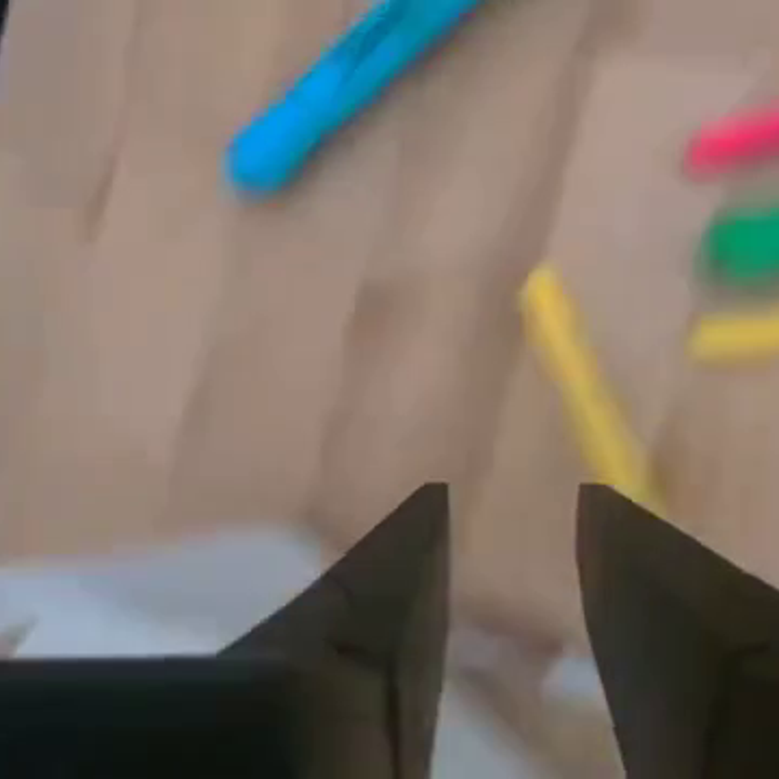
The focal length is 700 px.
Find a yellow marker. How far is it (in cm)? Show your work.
Pixel: (587, 394)
Endpoints: (562, 408), (611, 385)
Apparent span = √((611 - 562)² + (408 - 385)²) = 54 px
Actual span ≈ 1.4 cm
Depth = focal length · actual span / apparent span = 700 · 1.4 / 54 = 18.1 cm
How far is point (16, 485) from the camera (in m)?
0.23
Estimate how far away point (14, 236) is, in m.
0.24
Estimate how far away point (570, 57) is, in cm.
19.1
